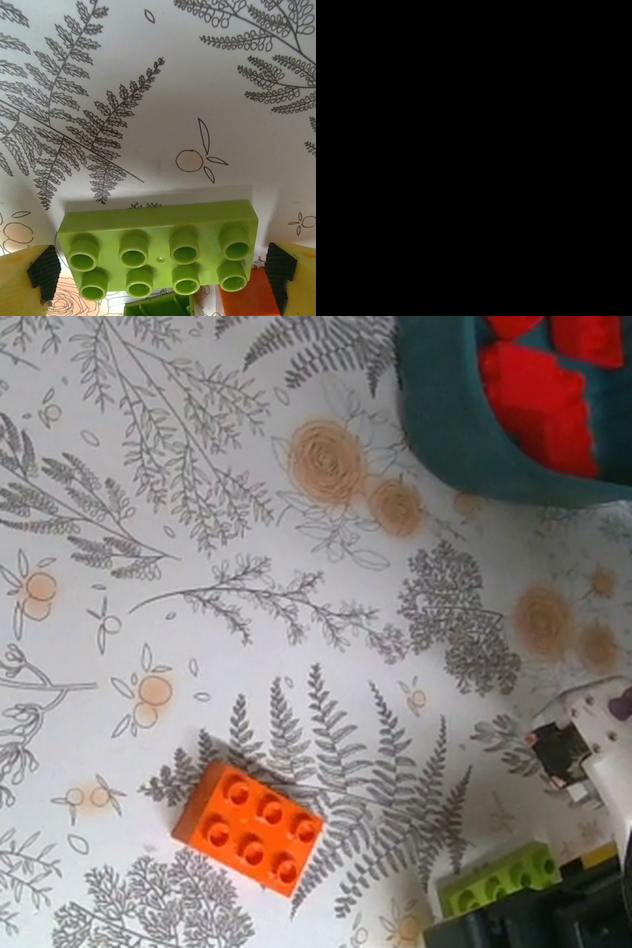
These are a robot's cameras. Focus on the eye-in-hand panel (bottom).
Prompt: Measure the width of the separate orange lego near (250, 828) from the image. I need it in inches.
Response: Approximately 1.3 inches

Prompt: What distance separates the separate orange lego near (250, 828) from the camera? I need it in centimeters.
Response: Approximately 27.2 centimeters

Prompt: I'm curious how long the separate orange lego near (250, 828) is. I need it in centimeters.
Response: Approximately 5.1 centimeters

